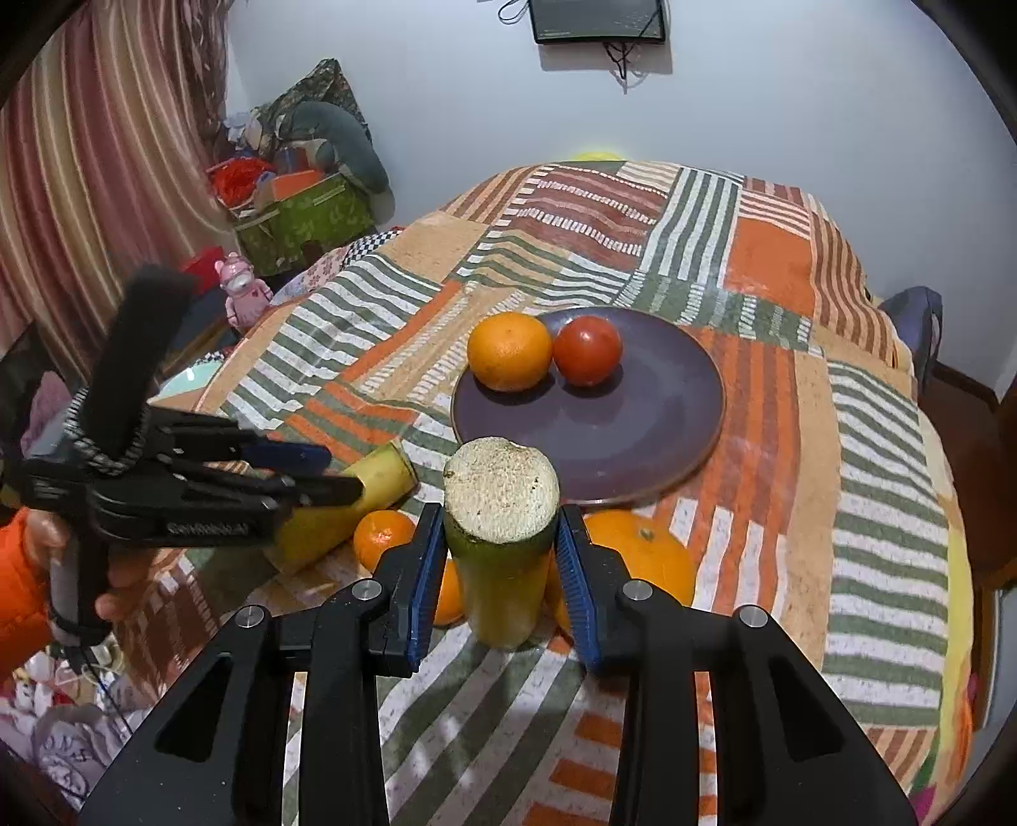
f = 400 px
Tapping the striped cloth at column 820, row 511 on its left edge sends it which way, toward the centre or away from the centre of the image?
away from the centre
For a narrow frame that holds only half the photo, right or left, which half should go in so the part of the striped cloth at column 820, row 511 is included?
right
